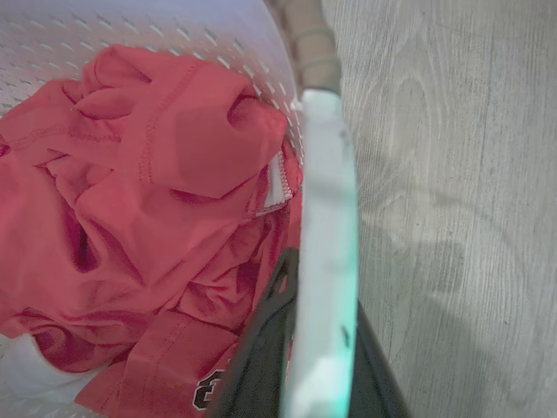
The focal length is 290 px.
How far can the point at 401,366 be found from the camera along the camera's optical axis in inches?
9.63

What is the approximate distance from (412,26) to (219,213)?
25.6 cm

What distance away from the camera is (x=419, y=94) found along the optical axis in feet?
0.828

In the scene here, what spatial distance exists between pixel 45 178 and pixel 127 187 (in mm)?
54

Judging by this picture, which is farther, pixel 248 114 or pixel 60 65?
pixel 60 65

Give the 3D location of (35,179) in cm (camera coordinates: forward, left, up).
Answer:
(16.0, 13.0, 1.6)

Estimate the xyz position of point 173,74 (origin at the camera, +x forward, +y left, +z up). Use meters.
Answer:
(0.122, 0.043, 0.056)

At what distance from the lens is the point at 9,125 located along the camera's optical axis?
15.9cm

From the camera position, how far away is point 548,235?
0.228 meters

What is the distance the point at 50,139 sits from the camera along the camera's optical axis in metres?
0.152

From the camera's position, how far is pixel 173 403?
0.496 feet

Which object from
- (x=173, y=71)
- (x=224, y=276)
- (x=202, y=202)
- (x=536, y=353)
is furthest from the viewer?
(x=536, y=353)

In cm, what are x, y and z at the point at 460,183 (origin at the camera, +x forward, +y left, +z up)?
(24.4, -16.4, 2.3)

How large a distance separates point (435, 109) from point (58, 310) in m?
0.317

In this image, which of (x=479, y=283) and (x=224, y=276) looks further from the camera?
(x=479, y=283)

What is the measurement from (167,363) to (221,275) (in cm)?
5.1

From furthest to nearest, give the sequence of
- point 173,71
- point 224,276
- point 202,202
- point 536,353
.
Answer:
point 536,353 > point 224,276 > point 202,202 > point 173,71

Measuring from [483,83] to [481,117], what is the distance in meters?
0.032

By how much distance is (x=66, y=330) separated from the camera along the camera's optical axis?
179 millimetres

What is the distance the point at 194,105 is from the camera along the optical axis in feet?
0.384

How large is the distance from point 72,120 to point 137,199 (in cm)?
5.5

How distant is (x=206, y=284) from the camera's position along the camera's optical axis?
0.552ft

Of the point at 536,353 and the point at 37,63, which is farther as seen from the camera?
the point at 536,353
